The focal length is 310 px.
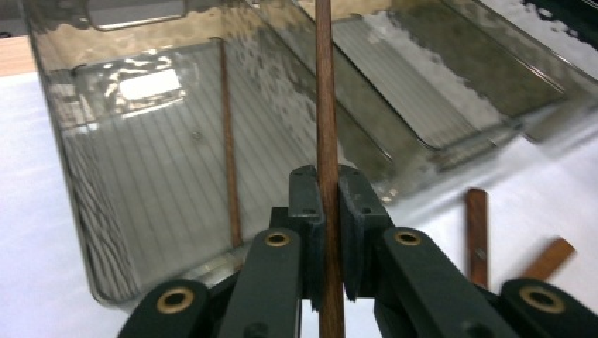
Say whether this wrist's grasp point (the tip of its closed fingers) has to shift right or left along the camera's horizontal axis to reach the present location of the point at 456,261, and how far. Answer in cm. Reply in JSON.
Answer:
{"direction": "right", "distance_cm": 10.7}

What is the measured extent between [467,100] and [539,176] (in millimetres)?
98

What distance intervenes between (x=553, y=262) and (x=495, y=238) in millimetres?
39

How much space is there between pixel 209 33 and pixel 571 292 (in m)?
0.394

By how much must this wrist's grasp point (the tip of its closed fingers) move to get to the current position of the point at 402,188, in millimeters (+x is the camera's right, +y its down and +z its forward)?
(66, 6, 110)

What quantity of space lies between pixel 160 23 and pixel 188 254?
0.775 ft

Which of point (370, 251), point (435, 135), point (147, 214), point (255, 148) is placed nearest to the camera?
point (370, 251)

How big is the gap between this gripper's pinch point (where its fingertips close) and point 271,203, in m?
0.121

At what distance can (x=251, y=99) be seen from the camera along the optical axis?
29.0 cm

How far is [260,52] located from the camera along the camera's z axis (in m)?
0.268

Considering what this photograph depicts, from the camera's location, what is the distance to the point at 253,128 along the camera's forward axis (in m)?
0.269

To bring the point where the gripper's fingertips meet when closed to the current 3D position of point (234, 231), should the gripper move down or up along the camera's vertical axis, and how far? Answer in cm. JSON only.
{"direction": "down", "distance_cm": 3.5}

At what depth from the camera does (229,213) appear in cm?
22.0

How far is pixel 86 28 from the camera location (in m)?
0.278

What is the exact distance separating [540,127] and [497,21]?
4.50 inches

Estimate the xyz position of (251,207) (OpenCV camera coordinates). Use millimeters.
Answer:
(-35, 28, 225)

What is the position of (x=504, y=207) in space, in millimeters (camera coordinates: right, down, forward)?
(176, 33, 261)

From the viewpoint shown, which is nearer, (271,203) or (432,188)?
(271,203)

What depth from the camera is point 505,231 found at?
24.8 centimetres

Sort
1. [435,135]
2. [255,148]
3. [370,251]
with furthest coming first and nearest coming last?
1. [435,135]
2. [255,148]
3. [370,251]

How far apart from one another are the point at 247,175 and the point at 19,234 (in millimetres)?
151

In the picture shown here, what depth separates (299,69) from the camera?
221 mm

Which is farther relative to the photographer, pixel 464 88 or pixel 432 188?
pixel 464 88

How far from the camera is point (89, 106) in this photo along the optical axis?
10.24 inches

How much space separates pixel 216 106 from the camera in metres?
0.279

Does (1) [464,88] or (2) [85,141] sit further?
(1) [464,88]

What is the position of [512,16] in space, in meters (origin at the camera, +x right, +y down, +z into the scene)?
(0.296, -0.212, 0.420)
